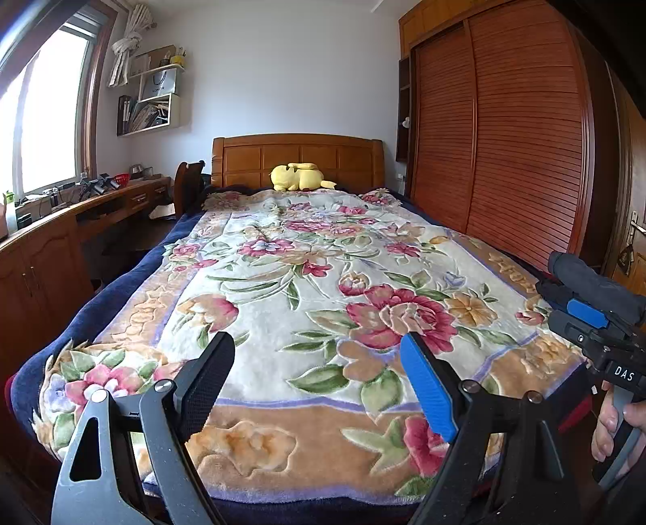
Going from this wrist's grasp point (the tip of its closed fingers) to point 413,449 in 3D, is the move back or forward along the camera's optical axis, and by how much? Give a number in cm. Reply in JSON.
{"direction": "forward", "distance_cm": 11.8}

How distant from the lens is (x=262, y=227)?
1.10 m

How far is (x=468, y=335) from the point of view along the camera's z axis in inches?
18.37

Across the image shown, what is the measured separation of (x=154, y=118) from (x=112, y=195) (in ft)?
2.90

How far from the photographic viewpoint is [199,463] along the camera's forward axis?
0.679ft

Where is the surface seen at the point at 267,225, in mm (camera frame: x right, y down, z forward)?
(-234, -210, 1132)

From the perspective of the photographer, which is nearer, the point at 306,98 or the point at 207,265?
the point at 207,265

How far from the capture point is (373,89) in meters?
1.74

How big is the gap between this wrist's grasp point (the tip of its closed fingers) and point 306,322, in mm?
393

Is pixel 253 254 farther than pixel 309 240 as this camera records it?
No

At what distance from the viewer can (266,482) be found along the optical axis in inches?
8.10

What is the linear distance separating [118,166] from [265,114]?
1337mm

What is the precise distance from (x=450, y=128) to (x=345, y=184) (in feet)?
3.28

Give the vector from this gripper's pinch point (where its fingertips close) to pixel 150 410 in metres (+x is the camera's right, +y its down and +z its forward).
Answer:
(-0.055, 0.011, -0.072)

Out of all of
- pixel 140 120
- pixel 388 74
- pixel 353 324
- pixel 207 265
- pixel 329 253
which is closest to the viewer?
pixel 353 324

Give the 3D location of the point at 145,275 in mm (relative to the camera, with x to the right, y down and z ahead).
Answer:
(-542, 14, 655)

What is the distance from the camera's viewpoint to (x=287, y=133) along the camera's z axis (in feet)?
5.88

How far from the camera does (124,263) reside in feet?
3.55

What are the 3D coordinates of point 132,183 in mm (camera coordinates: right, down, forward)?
(-1381, -653, 1399)

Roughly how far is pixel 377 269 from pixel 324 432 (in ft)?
1.82

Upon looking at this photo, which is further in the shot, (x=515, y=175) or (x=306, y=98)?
(x=306, y=98)

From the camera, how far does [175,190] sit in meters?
1.14

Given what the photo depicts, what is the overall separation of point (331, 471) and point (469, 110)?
156.4cm

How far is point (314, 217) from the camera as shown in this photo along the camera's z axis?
1291 millimetres

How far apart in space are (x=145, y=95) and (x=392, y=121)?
7.149 feet

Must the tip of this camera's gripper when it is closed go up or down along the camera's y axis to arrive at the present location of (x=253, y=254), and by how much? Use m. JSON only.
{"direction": "up", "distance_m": 0.093}

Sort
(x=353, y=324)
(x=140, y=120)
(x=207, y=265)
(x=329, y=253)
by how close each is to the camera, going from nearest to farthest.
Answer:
1. (x=353, y=324)
2. (x=207, y=265)
3. (x=329, y=253)
4. (x=140, y=120)
